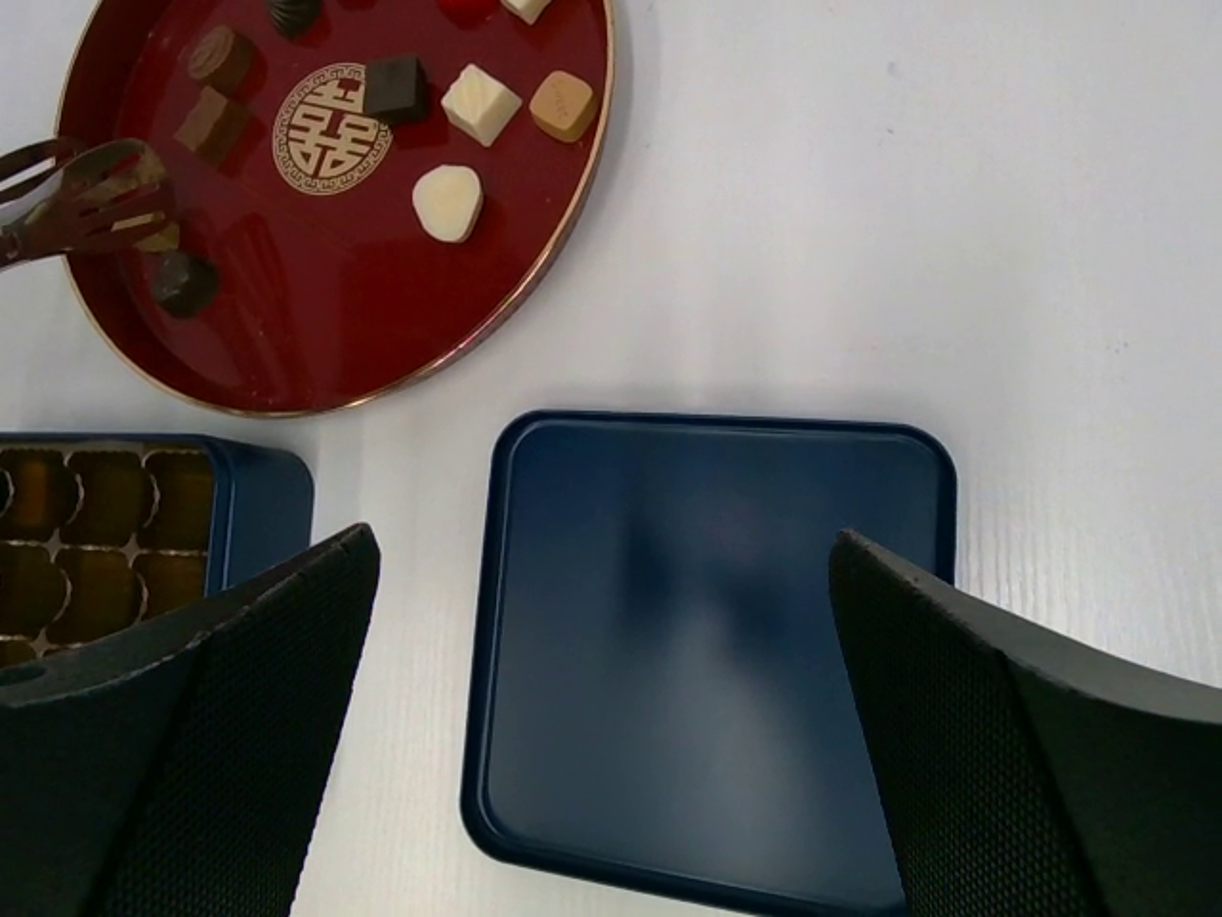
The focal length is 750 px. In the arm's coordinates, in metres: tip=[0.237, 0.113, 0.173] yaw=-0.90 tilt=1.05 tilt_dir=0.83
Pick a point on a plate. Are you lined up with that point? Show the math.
Plate: at (340, 304)
Where the gripper would land if lowered vertically: (714, 563)
Offset right in the image: about -0.176 m
Offset up in the image: about 0.121 m
Image right, in the arm's axes = (cos(yaw), sin(yaw)) = (cos(-0.90), sin(-0.90)) = (0.622, -0.783)
Image up, in the arm's axes = (-sin(yaw), cos(yaw)) = (0.783, 0.622)
Move = offset right * image right + offset up * image up = -0.176 * (0.622, -0.783) + 0.121 * (0.783, 0.622) = (-0.015, 0.213) m
New position = tip + move = (0.237, 0.113) + (-0.015, 0.213) = (0.222, 0.326) m
Distance to move = sqrt((-0.015)^2 + 0.213^2) = 0.214 m
Lined up (within 0.02 m)? 0.214 >= 0.02, so no
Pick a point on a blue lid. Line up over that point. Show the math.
Blue lid: at (669, 746)
Where the gripper would land if lowered vertically: (714, 563)
Offset right in the image: about -0.019 m
Offset up in the image: about -0.073 m
Image right, in the arm's axes = (cos(yaw), sin(yaw)) = (cos(-0.90), sin(-0.90)) = (0.622, -0.783)
Image up, in the arm's axes = (-sin(yaw), cos(yaw)) = (0.783, 0.622)
Move = offset right * image right + offset up * image up = -0.019 * (0.622, -0.783) + (-0.073) * (0.783, 0.622) = (-0.069, -0.031) m
New position = tip + move = (0.237, 0.113) + (-0.069, -0.031) = (0.168, 0.082) m
Distance to move = sqrt((-0.069)^2 + (-0.031)^2) = 0.076 m
Lined up to begin with (within 0.02 m)? 0.076 >= 0.02, so no
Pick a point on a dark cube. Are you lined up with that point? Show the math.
Dark cube: at (396, 85)
Where the gripper would land if lowered vertically: (714, 563)
Offset right in the image: about -0.140 m
Offset up in the image: about 0.219 m
Image right, in the arm's axes = (cos(yaw), sin(yaw)) = (cos(-0.90), sin(-0.90)) = (0.622, -0.783)
Image up, in the arm's axes = (-sin(yaw), cos(yaw)) = (0.783, 0.622)
Move = offset right * image right + offset up * image up = -0.140 * (0.622, -0.783) + 0.219 * (0.783, 0.622) = (0.084, 0.246) m
New position = tip + move = (0.237, 0.113) + (0.084, 0.246) = (0.321, 0.359) m
Distance to move = sqrt(0.084^2 + 0.246^2) = 0.260 m
Lined up (within 0.02 m)? 0.260 >= 0.02, so no
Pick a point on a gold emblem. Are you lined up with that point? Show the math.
Gold emblem: at (329, 148)
Where the gripper would land if lowered vertically: (714, 563)
Offset right in the image: about -0.186 m
Offset up in the image: about 0.204 m
Image right, in the arm's axes = (cos(yaw), sin(yaw)) = (cos(-0.90), sin(-0.90)) = (0.622, -0.783)
Image up, in the arm's axes = (-sin(yaw), cos(yaw)) = (0.783, 0.622)
Move = offset right * image right + offset up * image up = -0.186 * (0.622, -0.783) + 0.204 * (0.783, 0.622) = (0.044, 0.273) m
New position = tip + move = (0.237, 0.113) + (0.044, 0.273) = (0.281, 0.386) m
Distance to move = sqrt(0.044^2 + 0.273^2) = 0.277 m
Lined up (within 0.02 m)? 0.277 >= 0.02, so no
